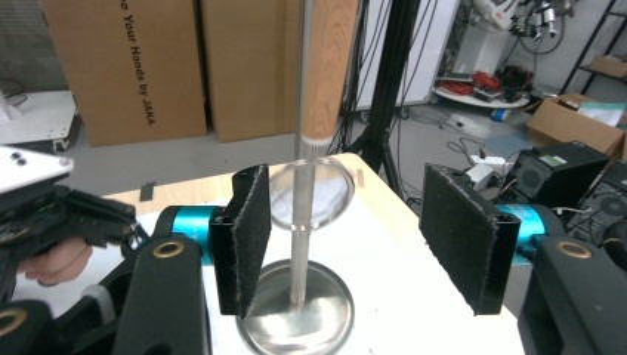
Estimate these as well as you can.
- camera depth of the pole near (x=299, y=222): 1.0 feet
